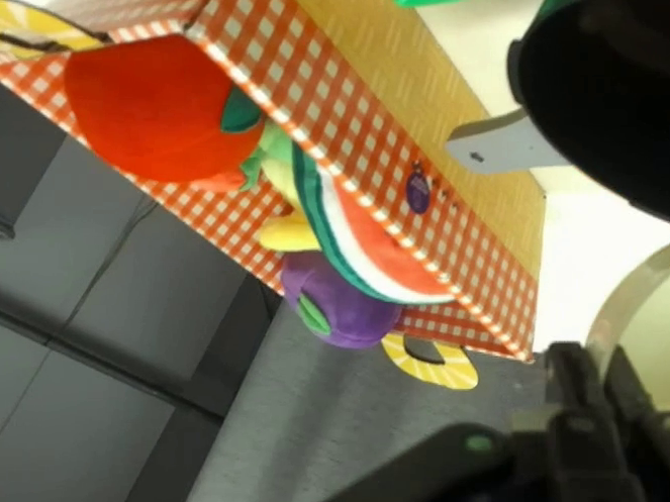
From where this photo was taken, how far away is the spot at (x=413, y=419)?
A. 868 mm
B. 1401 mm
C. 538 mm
B
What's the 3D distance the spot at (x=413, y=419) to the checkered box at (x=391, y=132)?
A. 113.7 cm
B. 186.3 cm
A
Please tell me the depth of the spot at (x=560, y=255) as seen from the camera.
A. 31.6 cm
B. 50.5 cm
B
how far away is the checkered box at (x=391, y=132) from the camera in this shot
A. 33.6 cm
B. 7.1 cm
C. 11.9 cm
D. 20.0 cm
A
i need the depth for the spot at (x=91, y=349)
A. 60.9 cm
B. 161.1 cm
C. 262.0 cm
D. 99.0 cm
C
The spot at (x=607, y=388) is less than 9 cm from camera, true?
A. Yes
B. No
B
